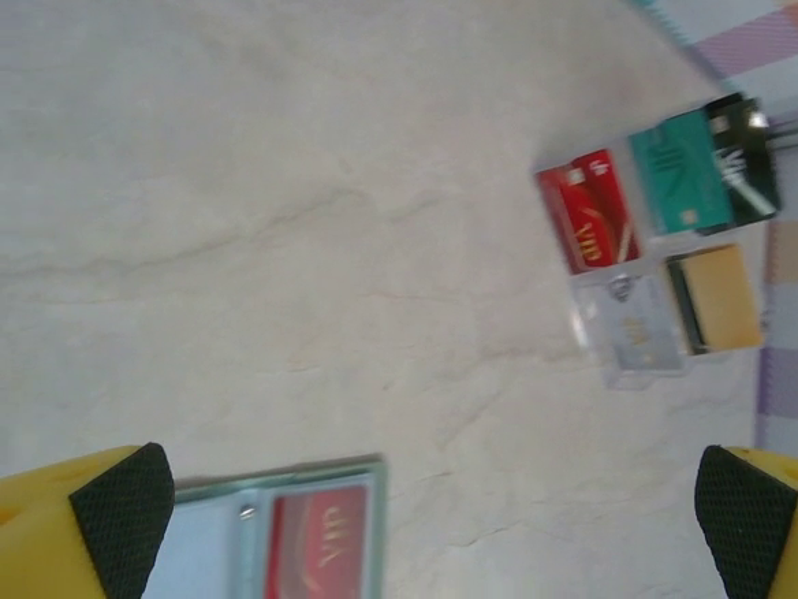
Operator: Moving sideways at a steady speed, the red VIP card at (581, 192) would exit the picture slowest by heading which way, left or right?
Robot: Left.
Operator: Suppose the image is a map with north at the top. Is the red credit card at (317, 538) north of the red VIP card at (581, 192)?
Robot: No.
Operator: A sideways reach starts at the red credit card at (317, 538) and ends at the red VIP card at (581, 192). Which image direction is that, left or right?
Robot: Right.
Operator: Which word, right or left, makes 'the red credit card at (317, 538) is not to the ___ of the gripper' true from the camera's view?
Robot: Right.
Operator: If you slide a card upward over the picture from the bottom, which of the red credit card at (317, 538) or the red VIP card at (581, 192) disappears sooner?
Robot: The red credit card.
